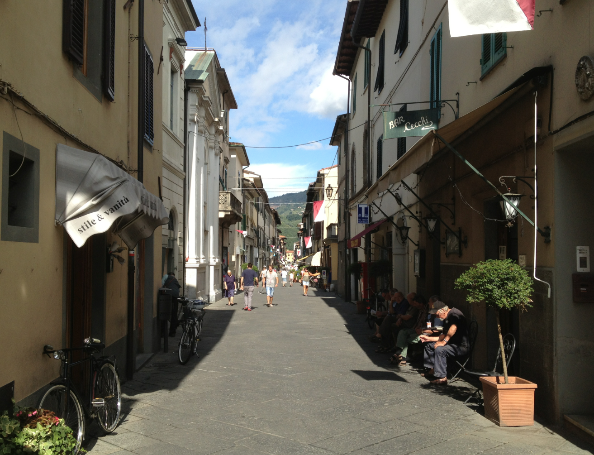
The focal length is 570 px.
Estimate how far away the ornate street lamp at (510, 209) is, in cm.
633.2
